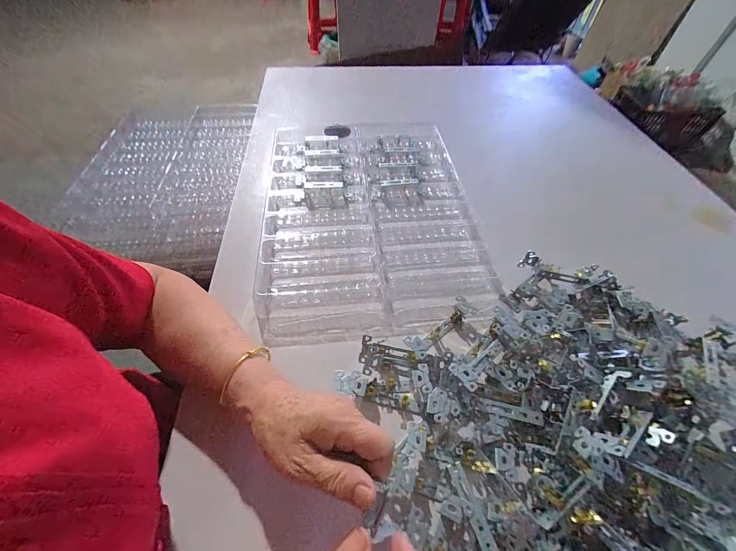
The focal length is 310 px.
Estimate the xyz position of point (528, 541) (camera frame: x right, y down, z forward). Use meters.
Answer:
(0.137, 0.227, 0.266)

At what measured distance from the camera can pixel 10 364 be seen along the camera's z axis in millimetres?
191

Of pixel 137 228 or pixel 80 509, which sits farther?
pixel 137 228

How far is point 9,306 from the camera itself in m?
0.203

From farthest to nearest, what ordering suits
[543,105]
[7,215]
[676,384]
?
[543,105] > [676,384] > [7,215]

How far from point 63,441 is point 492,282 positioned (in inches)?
18.18

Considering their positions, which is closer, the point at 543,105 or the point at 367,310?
the point at 367,310

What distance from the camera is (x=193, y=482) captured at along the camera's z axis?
11.83 inches

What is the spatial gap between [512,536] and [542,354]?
0.184 meters

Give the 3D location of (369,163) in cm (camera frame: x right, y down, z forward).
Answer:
(0.4, -23.5, 65.0)

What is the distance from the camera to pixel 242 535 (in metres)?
0.280

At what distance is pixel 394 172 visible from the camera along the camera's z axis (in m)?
0.613

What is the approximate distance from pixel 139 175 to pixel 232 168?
0.652 ft

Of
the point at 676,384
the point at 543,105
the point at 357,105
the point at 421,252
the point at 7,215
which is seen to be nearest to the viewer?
the point at 7,215

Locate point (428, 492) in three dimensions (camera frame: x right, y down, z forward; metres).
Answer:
(0.059, 0.211, 0.303)

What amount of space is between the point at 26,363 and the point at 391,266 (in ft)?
1.261

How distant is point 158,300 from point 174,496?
198 mm

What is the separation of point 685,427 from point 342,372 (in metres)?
0.335

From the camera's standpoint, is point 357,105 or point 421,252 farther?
point 357,105

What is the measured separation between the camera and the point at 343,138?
681mm

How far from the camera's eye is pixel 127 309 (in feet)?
1.039

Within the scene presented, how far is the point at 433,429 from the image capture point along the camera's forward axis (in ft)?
1.109

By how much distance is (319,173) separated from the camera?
1.953 ft
